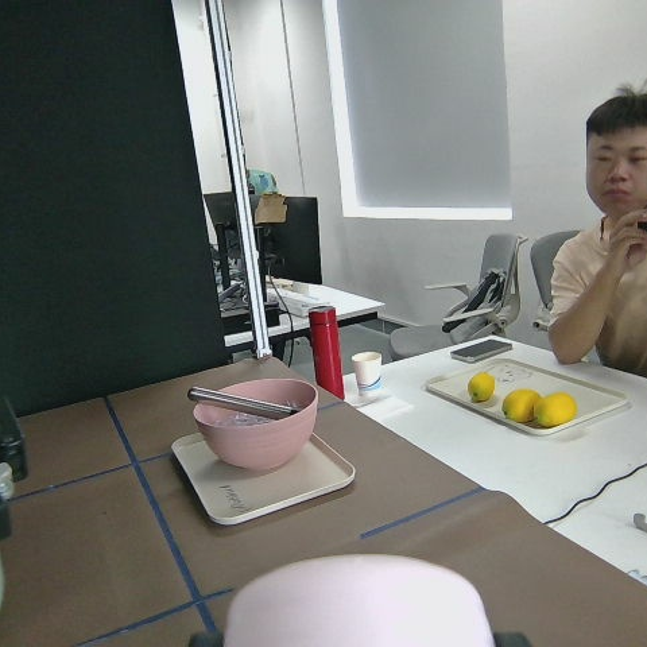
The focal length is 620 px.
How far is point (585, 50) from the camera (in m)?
2.73
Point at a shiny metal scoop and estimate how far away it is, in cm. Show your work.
Position in the image: (268, 410)
Edge pixels: (187, 393), (292, 414)
Span in pixels = √((292 − 187)² + (414 − 393)²) = 107 px
Physical span ≈ 17.2 cm
Distance from the camera = focal length × physical span / span in pixels = 620 × 17.2 / 107 = 99.7 cm
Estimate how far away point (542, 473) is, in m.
1.05
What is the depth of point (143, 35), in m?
1.36
